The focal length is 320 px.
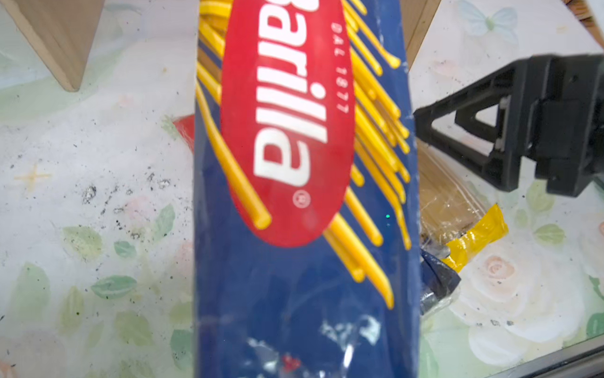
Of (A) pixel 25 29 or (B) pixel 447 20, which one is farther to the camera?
(B) pixel 447 20

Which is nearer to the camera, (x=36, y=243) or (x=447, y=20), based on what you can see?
(x=36, y=243)

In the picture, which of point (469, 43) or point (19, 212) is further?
point (469, 43)

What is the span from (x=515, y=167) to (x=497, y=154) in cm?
1.2

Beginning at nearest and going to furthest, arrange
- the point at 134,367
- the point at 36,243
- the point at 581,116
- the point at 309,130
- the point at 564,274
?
the point at 309,130 → the point at 581,116 → the point at 134,367 → the point at 36,243 → the point at 564,274

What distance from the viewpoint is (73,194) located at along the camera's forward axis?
32.0 centimetres

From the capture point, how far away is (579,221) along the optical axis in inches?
13.83

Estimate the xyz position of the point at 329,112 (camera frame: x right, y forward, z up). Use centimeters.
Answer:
(0.6, 7.4, 1.7)

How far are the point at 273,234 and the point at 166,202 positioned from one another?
29.3cm

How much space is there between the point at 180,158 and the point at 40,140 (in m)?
0.146

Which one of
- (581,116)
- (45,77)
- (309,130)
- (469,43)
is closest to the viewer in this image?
(309,130)

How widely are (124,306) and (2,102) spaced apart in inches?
10.57

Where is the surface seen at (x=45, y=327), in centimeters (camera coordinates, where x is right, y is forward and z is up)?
(-21.2, 26.6, -10.8)

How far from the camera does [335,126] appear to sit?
73 millimetres

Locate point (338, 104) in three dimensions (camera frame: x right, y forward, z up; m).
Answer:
(0.009, 0.076, 0.019)

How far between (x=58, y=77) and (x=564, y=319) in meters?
0.575

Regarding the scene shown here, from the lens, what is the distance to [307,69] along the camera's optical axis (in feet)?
0.252

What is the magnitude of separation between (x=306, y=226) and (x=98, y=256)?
303 mm

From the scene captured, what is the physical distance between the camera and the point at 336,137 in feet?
0.237

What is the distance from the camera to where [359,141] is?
74 millimetres

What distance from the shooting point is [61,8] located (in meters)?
0.353

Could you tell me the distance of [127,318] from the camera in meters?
0.273

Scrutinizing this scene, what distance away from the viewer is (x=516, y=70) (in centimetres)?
16.2
